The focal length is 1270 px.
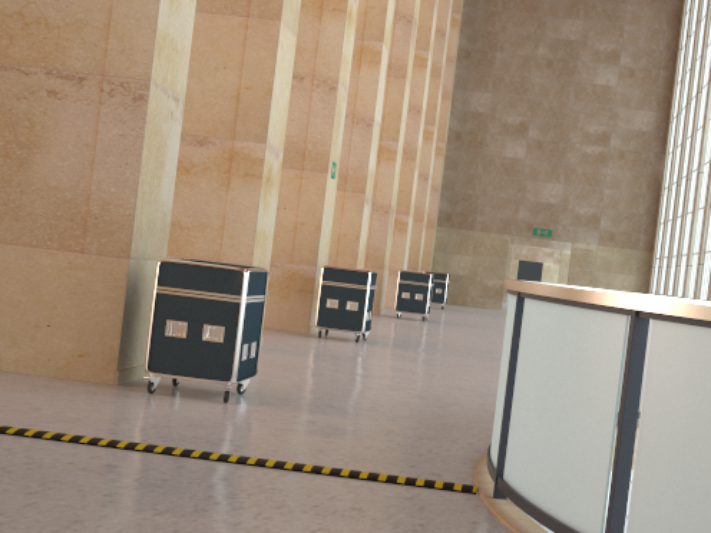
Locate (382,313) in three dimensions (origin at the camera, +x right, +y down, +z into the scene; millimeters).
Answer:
(890, 1538, 41868)

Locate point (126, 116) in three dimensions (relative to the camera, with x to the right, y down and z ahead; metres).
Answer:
(-2.62, -1.73, 14.97)

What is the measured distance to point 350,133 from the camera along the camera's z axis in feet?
114

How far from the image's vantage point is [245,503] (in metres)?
8.96

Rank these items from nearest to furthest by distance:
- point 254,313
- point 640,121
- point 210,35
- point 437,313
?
point 254,313 → point 210,35 → point 437,313 → point 640,121

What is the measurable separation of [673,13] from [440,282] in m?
19.0

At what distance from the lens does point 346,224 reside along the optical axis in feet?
114

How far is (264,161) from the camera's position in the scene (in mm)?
21469

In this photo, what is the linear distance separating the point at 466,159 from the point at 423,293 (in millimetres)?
22825

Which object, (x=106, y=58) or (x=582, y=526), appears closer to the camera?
(x=582, y=526)

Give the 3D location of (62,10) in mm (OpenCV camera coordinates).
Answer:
(-3375, -2962, 15105)

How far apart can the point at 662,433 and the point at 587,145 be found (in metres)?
54.9

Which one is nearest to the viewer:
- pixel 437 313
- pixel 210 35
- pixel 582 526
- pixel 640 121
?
pixel 582 526

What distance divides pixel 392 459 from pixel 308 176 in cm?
1689

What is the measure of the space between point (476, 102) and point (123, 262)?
158 ft

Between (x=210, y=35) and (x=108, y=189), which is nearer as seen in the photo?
(x=108, y=189)

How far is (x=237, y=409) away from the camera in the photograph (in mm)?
13989

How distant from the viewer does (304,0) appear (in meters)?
28.1

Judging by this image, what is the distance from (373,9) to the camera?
34.6 meters

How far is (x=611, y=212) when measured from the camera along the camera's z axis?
60723 mm

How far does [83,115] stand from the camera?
15.1 metres

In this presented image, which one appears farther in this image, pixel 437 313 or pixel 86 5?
pixel 437 313

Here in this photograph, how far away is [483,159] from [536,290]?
5286 cm
